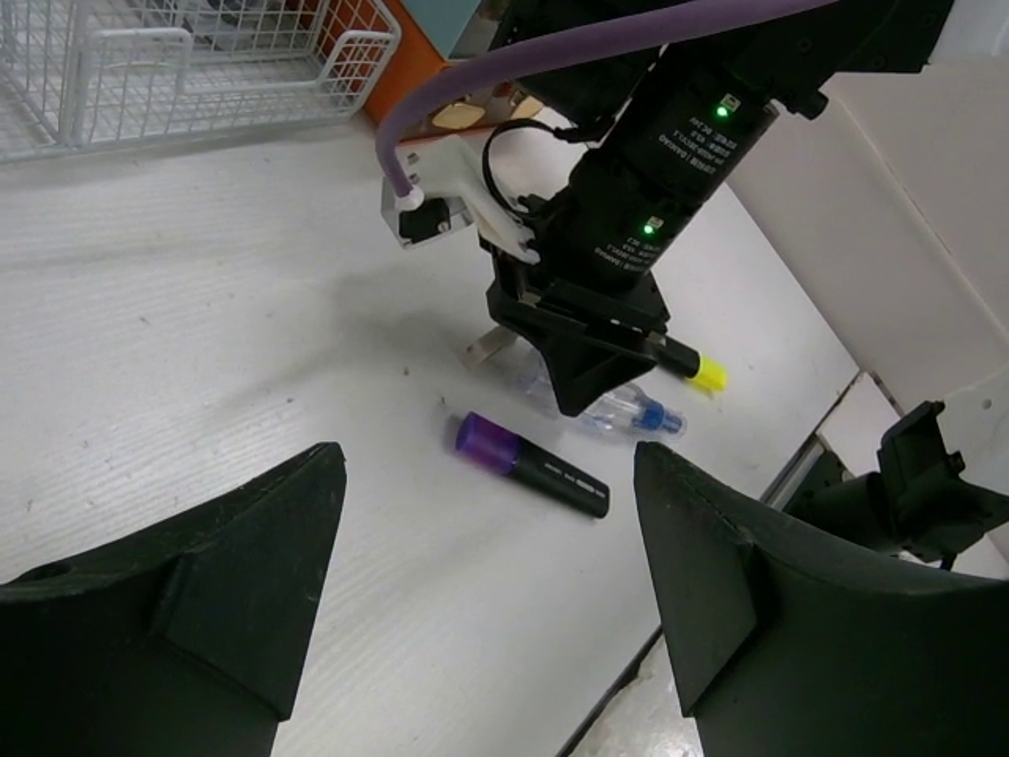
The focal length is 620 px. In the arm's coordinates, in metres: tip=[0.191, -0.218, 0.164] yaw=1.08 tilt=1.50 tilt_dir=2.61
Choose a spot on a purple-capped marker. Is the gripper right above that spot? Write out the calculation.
Purple-capped marker: at (498, 450)
Going straight down, the gripper lands at: (292, 605)
Gap right in the image ≈ 0.092 m
Gap up in the image ≈ 0.093 m
Image right, in the arm's axes = (cos(yaw), sin(yaw)) = (cos(1.08), sin(1.08)) = (0.471, 0.882)
Image up, in the arm's axes = (-sin(yaw), cos(yaw)) = (-0.882, 0.471)
Move = gap right * image right + gap up * image up = 0.092 * (0.471, 0.882) + 0.093 * (-0.882, 0.471) = (-0.039, 0.125) m
New position = tip + move = (0.191, -0.218) + (-0.039, 0.125) = (0.152, -0.093) m
Length of the move = sqrt((-0.039)^2 + 0.125^2) = 0.131 m
Lined up (within 0.02 m)? 0.131 >= 0.02, so no
